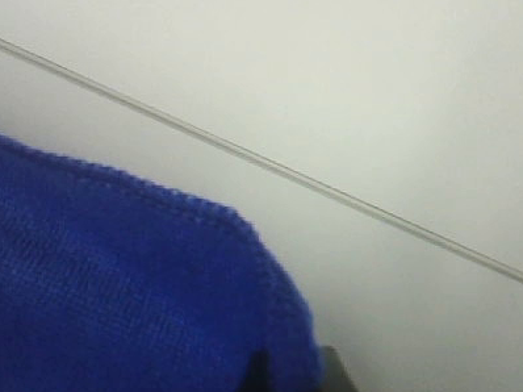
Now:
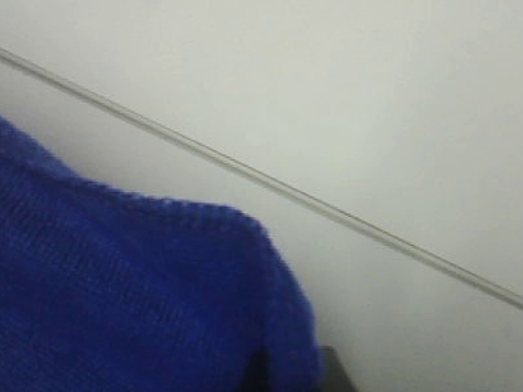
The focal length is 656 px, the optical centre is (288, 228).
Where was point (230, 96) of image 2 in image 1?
[276, 100]
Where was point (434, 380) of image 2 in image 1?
[454, 342]
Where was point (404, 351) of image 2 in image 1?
[428, 318]
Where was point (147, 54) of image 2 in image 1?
[204, 66]
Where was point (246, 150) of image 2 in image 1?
[290, 148]
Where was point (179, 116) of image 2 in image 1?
[232, 119]
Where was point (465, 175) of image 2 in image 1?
[483, 165]
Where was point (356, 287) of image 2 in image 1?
[387, 264]
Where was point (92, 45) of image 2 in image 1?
[157, 59]
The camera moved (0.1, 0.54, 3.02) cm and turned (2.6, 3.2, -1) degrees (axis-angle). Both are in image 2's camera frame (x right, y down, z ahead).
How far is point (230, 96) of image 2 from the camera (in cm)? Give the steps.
Same point in image 1: (276, 100)
Lens distortion: small
Without the rotation = (276, 100) rotated by (-2.6, -3.2, 1) degrees = (241, 130)
Parallax in y = 130 - 96 = 34 px
Pixels from centre = 130 - 228 = -98 px
Depth = (focal length * move down - pixels from centre * move ahead) / parallax = (656 * 0.54 - (-98) * 3.02) / 34 = (354.24 - (-295.96)) / 34 = 650.2 / 34 = 19.1 cm
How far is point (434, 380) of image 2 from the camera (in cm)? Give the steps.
Same point in image 1: (454, 342)
Lens distortion: small
Without the rotation = (454, 342) rotated by (-2.6, -3.2, 1) degrees = (415, 374)
Parallax in x = 415 - 434 = -19 px
Pixels from centre = 415 - 288 = 127 px
Depth = (focal length * move right - pixels from centre * move ahead) / parallax = (656 * 0.1 - 127 * 3.02) / (-19) = (65.6 - 383.54) / (-19) = -317.94 / (-19) = 16.7 cm
